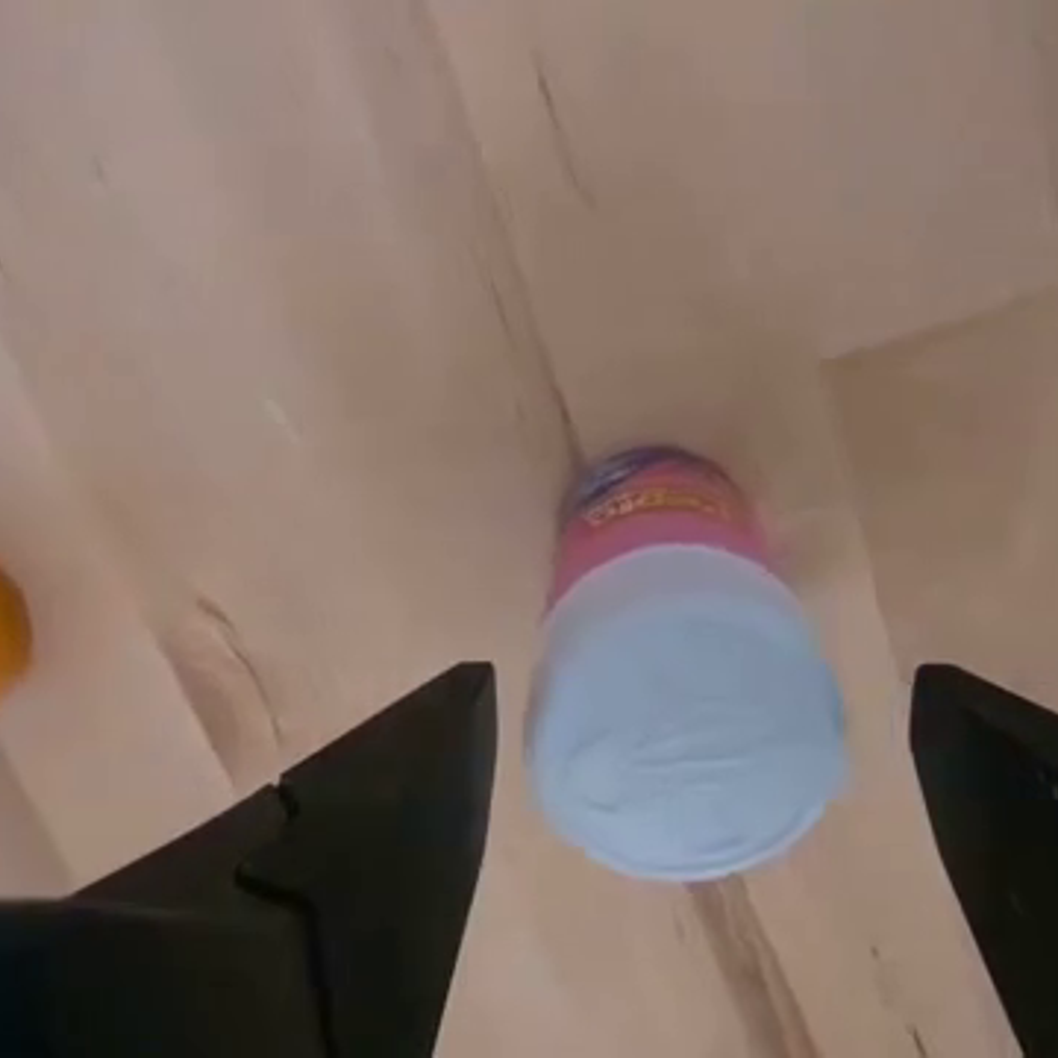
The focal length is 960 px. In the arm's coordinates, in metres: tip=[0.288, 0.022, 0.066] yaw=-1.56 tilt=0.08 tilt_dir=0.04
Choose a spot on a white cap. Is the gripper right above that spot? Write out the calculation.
White cap: at (686, 747)
Where the gripper would land: (718, 698)
Offset right in the image ≈ -0.004 m
Offset up in the image ≈ -0.005 m
Image right, in the arm's axes = (cos(yaw), sin(yaw)) = (cos(-1.56), sin(-1.56)) = (0.011, -1.000)
Image up, in the arm's axes = (-sin(yaw), cos(yaw)) = (1.000, 0.011)
Move = offset right · image right + offset up · image up = -0.004 · (0.011, -1.000) + (-0.005) · (1.000, 0.011) = (-0.005, 0.004) m
Target = tip + move = (0.288, 0.022) + (-0.005, 0.004) = (0.283, 0.026) m
Distance to move = √((-0.005)² + 0.004²) = 0.006 m
Lined up (within 0.02 m)? 0.006 < 0.02, so yes
